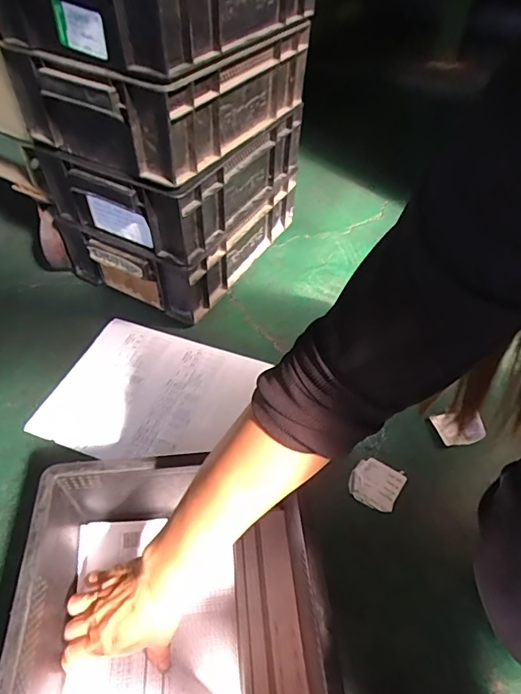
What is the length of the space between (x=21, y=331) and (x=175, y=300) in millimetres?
237

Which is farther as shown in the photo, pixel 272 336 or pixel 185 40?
pixel 272 336

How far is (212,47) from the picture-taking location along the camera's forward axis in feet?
1.735

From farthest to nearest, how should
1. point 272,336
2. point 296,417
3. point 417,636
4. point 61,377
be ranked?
point 272,336 → point 61,377 → point 417,636 → point 296,417

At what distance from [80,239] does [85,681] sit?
563mm

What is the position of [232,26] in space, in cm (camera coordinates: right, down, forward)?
(-3.2, -36.7, 55.0)

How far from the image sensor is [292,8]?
64.4cm

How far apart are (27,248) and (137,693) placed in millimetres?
710

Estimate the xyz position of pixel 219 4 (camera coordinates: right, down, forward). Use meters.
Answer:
(-0.043, -0.366, 0.513)

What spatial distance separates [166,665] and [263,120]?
0.677 meters

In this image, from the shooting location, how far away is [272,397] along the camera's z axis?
305mm

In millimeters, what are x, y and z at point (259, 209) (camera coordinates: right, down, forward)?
(-1, -224, 776)

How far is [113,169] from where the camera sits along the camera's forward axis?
59.4 cm

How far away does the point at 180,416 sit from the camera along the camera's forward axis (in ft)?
2.038

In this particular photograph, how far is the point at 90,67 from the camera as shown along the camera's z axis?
19.83 inches

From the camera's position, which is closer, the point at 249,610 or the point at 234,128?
the point at 249,610

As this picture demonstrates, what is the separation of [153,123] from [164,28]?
0.090 m

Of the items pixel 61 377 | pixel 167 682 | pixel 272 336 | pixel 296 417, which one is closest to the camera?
pixel 296 417

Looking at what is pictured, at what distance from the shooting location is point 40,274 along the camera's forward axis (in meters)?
0.806

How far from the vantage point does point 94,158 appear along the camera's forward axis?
1.966 ft

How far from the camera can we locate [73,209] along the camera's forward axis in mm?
696

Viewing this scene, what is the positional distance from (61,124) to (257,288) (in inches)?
14.25

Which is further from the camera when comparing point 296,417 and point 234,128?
point 234,128
